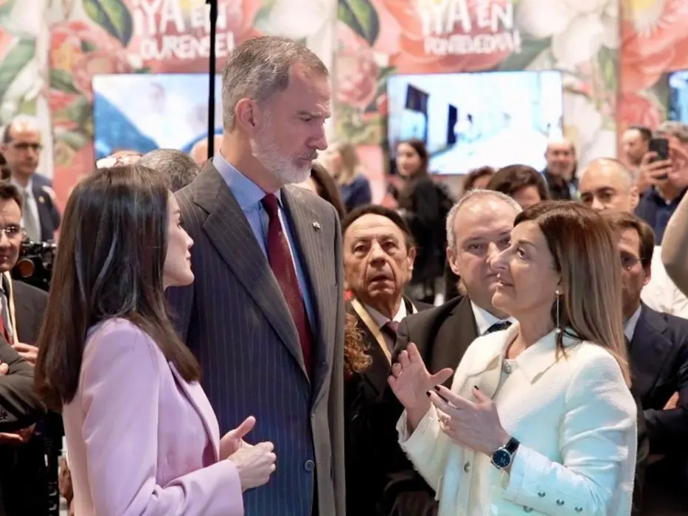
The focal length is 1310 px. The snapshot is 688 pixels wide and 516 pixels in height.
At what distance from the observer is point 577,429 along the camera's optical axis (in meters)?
2.88

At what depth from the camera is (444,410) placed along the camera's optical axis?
289 cm

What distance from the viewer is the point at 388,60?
11991 mm

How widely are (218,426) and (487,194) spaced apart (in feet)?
5.21

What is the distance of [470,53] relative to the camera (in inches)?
469

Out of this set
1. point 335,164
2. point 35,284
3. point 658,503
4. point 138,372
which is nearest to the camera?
point 138,372

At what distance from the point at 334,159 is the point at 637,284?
659 centimetres

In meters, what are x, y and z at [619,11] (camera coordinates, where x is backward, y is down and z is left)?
(-11.58, -2.18, -2.44)

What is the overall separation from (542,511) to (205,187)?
1048 millimetres

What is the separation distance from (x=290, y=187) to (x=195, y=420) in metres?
0.93

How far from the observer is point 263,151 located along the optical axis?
2985 mm

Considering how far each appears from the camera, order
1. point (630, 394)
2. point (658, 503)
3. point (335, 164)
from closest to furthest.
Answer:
point (630, 394), point (658, 503), point (335, 164)

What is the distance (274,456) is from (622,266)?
224 centimetres

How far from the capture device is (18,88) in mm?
12058

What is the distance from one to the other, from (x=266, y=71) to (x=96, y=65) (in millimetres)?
9447

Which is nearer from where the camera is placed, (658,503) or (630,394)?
(630,394)

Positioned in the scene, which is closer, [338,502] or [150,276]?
[150,276]

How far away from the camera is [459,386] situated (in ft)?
10.4

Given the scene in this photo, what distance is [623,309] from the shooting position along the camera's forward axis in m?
4.34

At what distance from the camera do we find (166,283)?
2.48 meters

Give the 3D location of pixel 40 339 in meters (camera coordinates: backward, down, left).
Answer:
(-2.44, 0.15, 0.56)

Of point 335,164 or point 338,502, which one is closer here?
point 338,502

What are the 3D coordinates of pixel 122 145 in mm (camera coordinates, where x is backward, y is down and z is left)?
(-12195, -1044, 2060)
